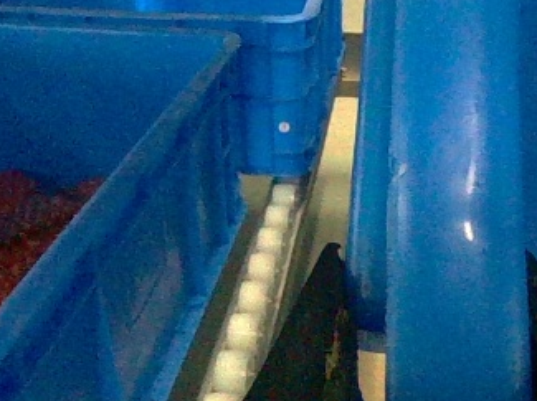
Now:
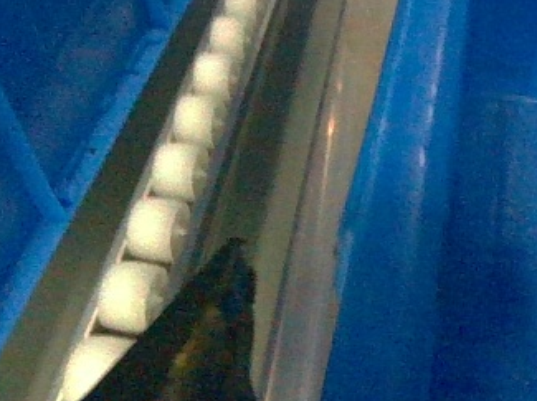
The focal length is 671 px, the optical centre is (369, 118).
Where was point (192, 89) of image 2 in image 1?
[226, 345]
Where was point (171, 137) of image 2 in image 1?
[211, 388]
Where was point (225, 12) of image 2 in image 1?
[249, 277]
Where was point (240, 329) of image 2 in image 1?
on the gripper
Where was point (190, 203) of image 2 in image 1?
out of view
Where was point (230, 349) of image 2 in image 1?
on the gripper
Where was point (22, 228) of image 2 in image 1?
out of view
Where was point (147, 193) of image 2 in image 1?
out of view
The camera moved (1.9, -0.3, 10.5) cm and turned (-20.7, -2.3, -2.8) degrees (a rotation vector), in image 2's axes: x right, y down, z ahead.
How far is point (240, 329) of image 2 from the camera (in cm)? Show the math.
Same point in image 1: it moves with the camera, so can't triangulate
Estimated depth ~ 9.6 cm
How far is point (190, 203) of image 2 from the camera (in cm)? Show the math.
Same point in image 1: out of view, so can't triangulate
Estimated depth ~ 35.0 cm
